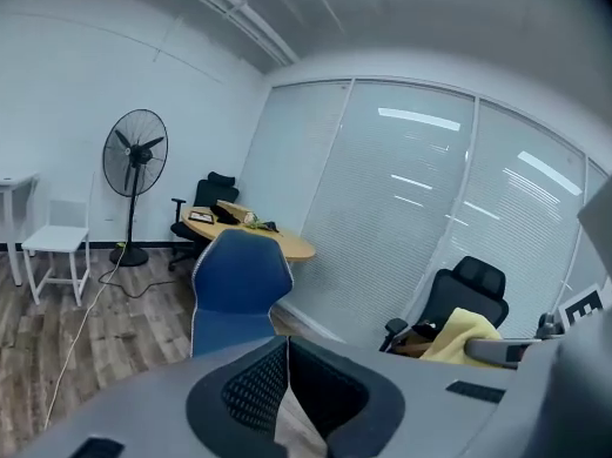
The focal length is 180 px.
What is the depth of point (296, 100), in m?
1.581
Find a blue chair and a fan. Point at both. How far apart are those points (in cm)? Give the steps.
Blue chair: at (234, 294), depth ≈ 76.7 cm
Fan: at (134, 157), depth ≈ 113.5 cm
Gap in the image plane ≈ 143.5 cm
Depth gap = 113.5 - 76.7 = 36.8 cm
Distance = sqrt(gap in the image plane^2 + depth gap^2) = sqrt(143.5^2 + 36.8^2) = 148.1 cm
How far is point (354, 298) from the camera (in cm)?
133.3
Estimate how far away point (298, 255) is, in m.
1.003
